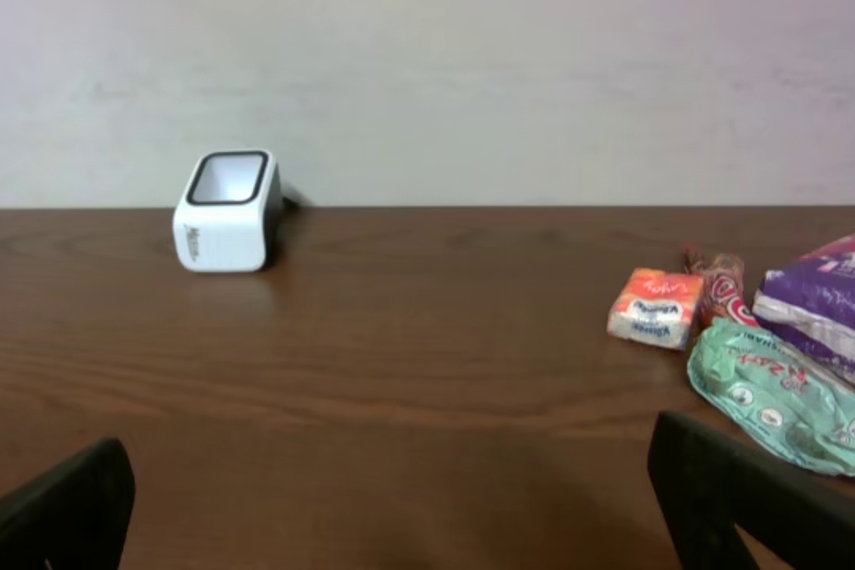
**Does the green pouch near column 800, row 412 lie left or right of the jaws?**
right

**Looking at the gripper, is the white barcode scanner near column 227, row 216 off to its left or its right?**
left

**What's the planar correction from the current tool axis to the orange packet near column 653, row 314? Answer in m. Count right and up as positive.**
(0.195, -0.100)

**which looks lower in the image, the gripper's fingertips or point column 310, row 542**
point column 310, row 542

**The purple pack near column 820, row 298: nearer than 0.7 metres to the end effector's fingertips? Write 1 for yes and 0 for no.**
1

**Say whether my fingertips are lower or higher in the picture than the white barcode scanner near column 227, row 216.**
lower

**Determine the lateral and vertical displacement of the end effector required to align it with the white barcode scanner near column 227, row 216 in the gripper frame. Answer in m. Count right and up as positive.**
(-0.140, -0.070)

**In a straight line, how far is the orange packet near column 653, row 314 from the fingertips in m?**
0.333

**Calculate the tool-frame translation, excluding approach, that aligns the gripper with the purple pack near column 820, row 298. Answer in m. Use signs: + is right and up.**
(0.290, -0.076)

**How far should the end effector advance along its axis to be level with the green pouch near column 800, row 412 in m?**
0.156

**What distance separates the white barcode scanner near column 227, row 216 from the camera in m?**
0.477

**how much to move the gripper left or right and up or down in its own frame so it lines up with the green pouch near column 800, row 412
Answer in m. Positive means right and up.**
(0.234, -0.111)

